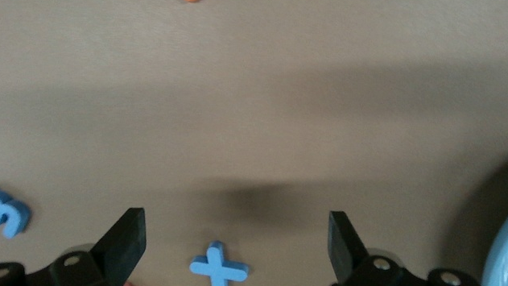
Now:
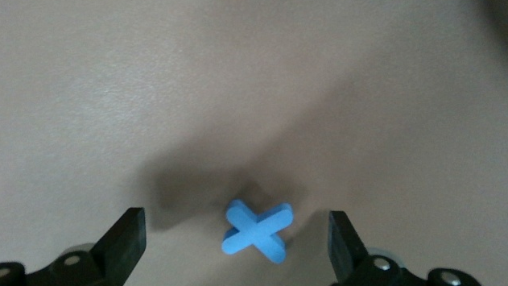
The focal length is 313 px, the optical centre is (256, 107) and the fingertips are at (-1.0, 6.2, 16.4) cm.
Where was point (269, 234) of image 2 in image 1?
[224, 278]
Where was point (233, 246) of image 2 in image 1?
[197, 269]
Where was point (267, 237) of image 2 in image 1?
[222, 279]
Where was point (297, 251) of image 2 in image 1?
out of view
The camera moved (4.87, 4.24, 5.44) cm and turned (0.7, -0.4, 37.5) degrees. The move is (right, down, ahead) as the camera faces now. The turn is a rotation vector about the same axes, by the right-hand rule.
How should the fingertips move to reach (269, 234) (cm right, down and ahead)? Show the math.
In image 1: (224, 278)
Lens distortion: small
Without the rotation = (224, 278) rotated by (-0.7, 0.4, -37.5) degrees = (339, 266)
Disparity in x = 339 - 269 = 70 px
Pixels from centre = 339 - 256 = 83 px
Depth = (focal length * move right - pixels from centre * move ahead) / disparity = (313 * 4.87 - 83 * 5.44) / 70 = (1524.31 - 451.52) / 70 = 1072.79 / 70 = 15.3 cm
Right of the camera = (x - centre x) * depth / focal length = (269 - 256) * 15.3 / 313 = 0.6 cm
Down from the camera = (y - centre y) * depth / focal length = (234 - 107) * 15.3 / 313 = 6.2 cm
From the fingertips = (right, down, depth) - fingertips = (0.6, 6.2, 15.3) - (-1.0, 6.2, 16.4) = (1.6, 0.0, -1.1) cm
Between the fingers? yes
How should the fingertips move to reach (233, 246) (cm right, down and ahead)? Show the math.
In image 1: (197, 269)
Lens distortion: small
Without the rotation = (197, 269) rotated by (-0.7, 0.4, -37.5) degrees = (311, 275)
Disparity in x = 311 - 233 = 78 px
Pixels from centre = 311 - 256 = 55 px
Depth = (focal length * move right - pixels from centre * move ahead) / disparity = (313 * 4.87 - 55 * 5.44) / 78 = (1524.31 - 299.2) / 78 = 1225.11 / 78 = 15.7 cm
Right of the camera = (x - centre x) * depth / focal length = (233 - 256) * 15.7 / 313 = -1.2 cm
Down from the camera = (y - centre y) * depth / focal length = (246 - 107) * 15.7 / 313 = 7.0 cm
From the fingertips = (right, down, depth) - fingertips = (-1.2, 7.0, 15.7) - (-1.0, 6.2, 16.4) = (-0.2, 0.8, -0.7) cm
Between the fingers? yes
